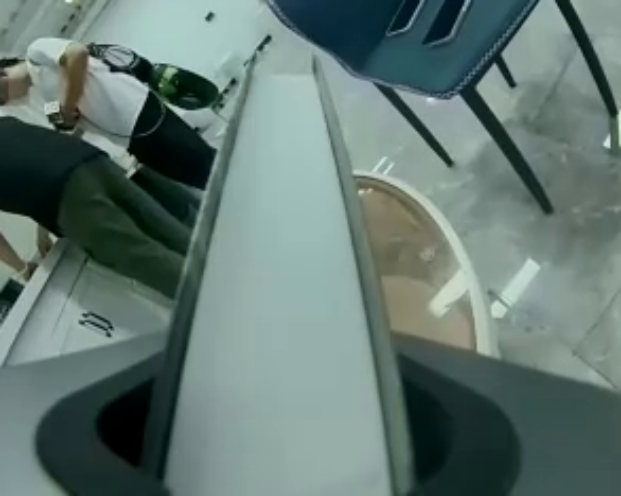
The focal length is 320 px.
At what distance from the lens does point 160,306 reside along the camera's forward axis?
53.62 inches

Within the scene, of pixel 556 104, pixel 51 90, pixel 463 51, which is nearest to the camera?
pixel 463 51

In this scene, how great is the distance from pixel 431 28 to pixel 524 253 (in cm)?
52.7

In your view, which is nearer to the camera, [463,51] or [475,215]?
[463,51]

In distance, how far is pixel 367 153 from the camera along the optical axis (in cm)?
126.1

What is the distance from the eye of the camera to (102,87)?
1259mm

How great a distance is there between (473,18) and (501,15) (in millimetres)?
59

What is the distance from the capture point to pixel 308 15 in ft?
2.010

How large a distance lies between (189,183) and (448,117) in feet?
4.478

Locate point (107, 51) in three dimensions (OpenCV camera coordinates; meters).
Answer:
(-1.051, -0.962, 1.266)

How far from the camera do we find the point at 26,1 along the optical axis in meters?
2.176

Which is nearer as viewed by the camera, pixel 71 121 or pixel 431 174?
pixel 431 174

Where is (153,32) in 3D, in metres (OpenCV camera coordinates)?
(-2.359, -3.126, 3.786)

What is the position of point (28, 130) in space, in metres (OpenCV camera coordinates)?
(-1.044, -0.382, 0.891)

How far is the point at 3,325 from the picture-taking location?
698mm

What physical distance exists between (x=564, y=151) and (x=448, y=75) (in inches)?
17.83

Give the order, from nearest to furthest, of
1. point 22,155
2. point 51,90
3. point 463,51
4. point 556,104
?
point 463,51 < point 556,104 < point 22,155 < point 51,90

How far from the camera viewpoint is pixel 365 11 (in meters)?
0.640

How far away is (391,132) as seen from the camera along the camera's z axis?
3.972ft

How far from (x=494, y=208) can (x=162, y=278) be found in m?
1.093

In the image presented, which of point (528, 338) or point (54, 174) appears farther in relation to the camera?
point (54, 174)

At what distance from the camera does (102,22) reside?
3452 mm

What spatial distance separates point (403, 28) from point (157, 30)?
485.1 centimetres
